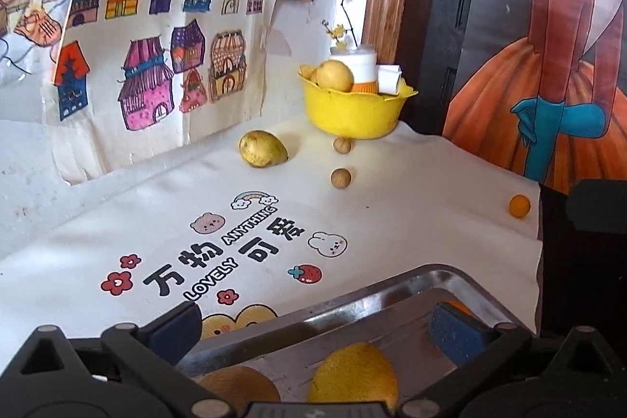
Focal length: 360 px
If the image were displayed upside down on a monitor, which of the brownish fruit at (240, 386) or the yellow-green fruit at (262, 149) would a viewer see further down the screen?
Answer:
The yellow-green fruit
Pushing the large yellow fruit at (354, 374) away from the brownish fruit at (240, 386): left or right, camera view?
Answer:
Right
